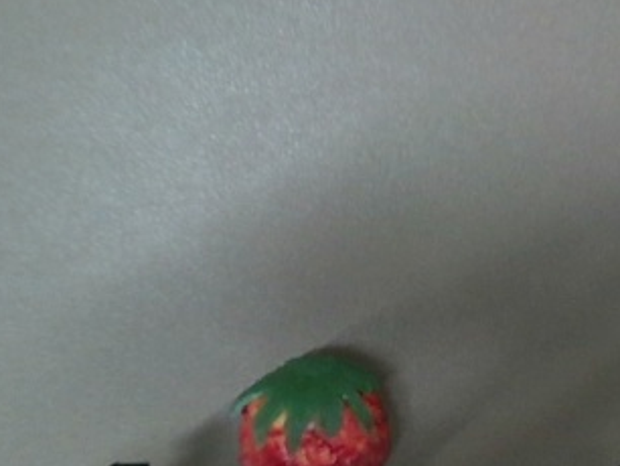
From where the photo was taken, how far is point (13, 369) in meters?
0.182

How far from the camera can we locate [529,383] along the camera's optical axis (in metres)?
0.172

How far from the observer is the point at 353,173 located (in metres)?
0.173

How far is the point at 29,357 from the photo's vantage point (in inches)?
7.14

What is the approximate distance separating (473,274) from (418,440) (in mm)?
39

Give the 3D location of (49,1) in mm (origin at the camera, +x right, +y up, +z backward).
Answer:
(-55, 50, -177)

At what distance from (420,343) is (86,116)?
0.088 metres

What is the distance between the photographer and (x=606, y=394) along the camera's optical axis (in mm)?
170

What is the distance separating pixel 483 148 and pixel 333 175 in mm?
34

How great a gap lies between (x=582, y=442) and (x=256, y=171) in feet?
0.310

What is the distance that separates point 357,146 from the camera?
0.173 metres

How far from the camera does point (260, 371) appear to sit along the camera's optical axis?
17.7cm

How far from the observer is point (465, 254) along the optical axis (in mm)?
172

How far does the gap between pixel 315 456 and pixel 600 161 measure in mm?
88

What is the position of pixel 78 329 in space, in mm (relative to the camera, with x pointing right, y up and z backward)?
(-49, -20, -180)

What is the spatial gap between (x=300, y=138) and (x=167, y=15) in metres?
0.040

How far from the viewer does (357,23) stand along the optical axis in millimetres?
172

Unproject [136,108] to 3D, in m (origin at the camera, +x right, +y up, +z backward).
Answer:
(-0.037, 0.027, -0.177)
